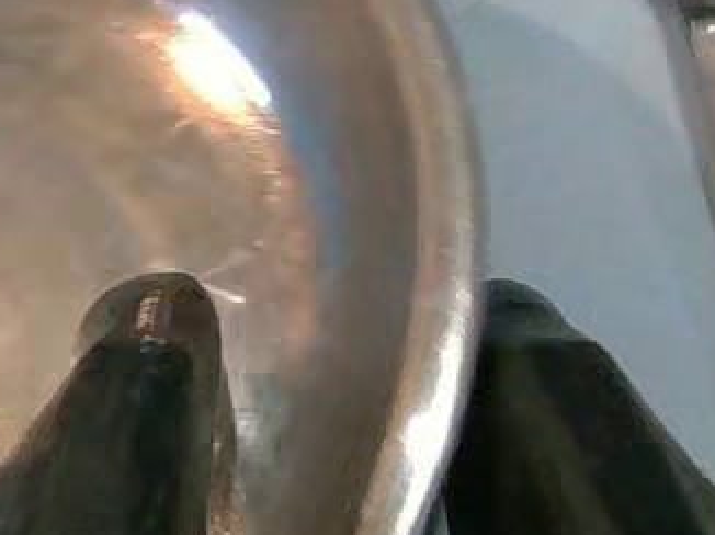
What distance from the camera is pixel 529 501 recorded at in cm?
6.8

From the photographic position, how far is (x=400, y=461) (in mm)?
73

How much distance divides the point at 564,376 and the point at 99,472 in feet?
0.122

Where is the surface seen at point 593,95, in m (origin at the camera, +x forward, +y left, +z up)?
(0.126, -0.032, 0.023)

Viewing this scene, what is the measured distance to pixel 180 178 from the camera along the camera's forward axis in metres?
0.129

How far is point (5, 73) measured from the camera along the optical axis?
0.469 ft

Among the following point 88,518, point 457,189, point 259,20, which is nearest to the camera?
point 88,518

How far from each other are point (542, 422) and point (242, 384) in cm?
5.2

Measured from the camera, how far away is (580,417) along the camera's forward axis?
7.0cm

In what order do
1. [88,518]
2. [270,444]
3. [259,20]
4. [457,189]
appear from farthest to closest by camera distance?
[259,20]
[270,444]
[457,189]
[88,518]

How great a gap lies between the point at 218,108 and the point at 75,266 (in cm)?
3.1

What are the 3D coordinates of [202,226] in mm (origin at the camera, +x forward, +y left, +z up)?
(125, 22, 6)

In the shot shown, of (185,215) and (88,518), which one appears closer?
(88,518)

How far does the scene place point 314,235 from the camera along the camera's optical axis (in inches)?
4.60

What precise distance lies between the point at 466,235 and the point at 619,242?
35 mm

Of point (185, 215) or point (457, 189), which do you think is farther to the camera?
point (185, 215)

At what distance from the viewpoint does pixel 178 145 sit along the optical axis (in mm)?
131

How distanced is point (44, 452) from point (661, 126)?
89mm

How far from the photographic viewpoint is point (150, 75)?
0.136m

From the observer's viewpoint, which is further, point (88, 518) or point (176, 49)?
point (176, 49)

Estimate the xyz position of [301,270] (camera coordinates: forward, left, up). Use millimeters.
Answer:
(116, 7, 0)

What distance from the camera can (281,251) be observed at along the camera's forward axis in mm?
119

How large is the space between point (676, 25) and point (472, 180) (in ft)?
0.190
